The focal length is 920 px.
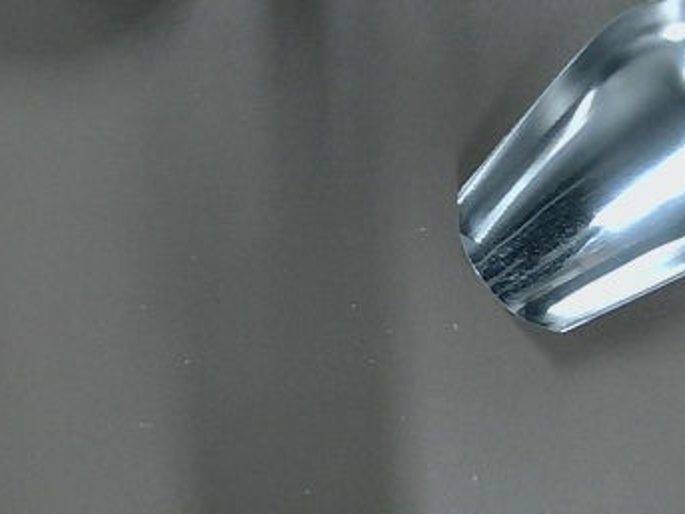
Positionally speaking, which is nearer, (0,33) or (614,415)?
(614,415)

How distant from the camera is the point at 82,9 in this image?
1.367ft

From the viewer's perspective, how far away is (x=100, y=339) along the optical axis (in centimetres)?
40.8

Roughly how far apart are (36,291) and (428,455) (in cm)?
18.2

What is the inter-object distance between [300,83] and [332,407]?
0.138 metres

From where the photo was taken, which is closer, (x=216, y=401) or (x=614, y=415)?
(x=614, y=415)

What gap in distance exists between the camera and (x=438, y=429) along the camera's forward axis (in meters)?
0.381

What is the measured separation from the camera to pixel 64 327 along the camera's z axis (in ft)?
1.347

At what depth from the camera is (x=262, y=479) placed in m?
0.392

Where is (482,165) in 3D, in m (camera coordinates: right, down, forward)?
(0.057, -0.038, 0.373)

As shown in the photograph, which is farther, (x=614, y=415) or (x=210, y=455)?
(x=210, y=455)

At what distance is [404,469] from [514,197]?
121 mm

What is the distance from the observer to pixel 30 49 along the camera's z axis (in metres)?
0.420

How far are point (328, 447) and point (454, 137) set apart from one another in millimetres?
140

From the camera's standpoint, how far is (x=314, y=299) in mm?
392

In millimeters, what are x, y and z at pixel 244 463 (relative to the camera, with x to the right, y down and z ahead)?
(-40, 86, 394)

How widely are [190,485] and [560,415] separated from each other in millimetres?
157

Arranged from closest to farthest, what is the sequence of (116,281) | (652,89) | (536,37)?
1. (652,89)
2. (536,37)
3. (116,281)

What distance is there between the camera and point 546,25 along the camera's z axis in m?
0.381

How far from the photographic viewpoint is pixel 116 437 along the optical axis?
404mm

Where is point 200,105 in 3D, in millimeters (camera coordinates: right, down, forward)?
(-60, -65, 405)

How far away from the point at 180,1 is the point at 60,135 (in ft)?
0.255

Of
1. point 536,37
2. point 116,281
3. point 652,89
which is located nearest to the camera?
point 652,89
